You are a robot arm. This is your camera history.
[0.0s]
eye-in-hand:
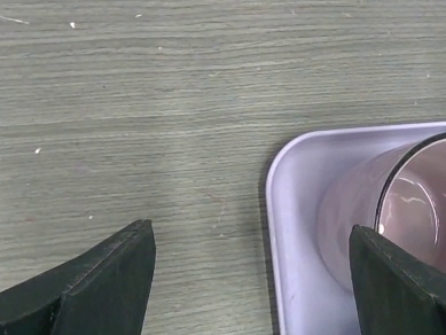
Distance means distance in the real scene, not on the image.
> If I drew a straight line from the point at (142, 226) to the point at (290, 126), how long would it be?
0.149 meters.
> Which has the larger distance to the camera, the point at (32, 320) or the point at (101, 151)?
The point at (101, 151).
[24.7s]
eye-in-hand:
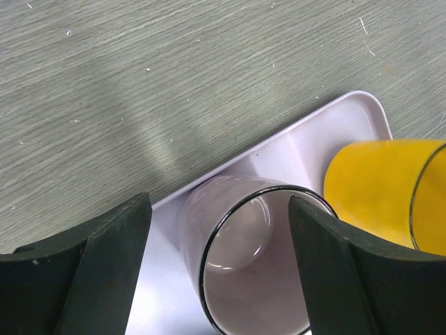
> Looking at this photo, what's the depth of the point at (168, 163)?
0.207 meters.
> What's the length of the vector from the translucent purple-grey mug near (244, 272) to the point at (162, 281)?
0.065 meters.
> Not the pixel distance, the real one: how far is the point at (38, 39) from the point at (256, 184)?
0.165 meters.
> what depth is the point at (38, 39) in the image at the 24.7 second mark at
0.172 meters.
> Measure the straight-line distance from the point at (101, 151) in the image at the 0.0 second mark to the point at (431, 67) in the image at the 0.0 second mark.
0.212 meters.
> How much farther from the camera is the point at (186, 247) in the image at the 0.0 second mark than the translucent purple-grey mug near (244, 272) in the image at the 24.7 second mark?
0.038 meters.
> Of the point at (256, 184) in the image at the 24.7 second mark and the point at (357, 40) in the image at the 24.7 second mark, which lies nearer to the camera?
The point at (256, 184) in the image at the 24.7 second mark.
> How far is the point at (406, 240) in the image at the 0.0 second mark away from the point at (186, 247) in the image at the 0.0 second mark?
0.130 meters.
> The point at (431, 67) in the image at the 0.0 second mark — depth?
0.284 meters.
